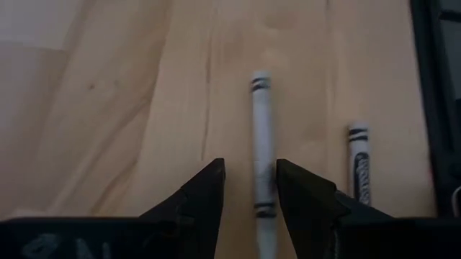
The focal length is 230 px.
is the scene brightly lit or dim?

It's dim, with much of the picture in shadow.

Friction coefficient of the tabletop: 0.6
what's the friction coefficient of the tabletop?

The tabletop's friction coefficient is 0.6.

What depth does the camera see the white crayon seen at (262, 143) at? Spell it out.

ten centimetres

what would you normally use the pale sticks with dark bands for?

drawing or colouring

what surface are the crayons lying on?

They're lying on a wooden surface with visible grain.

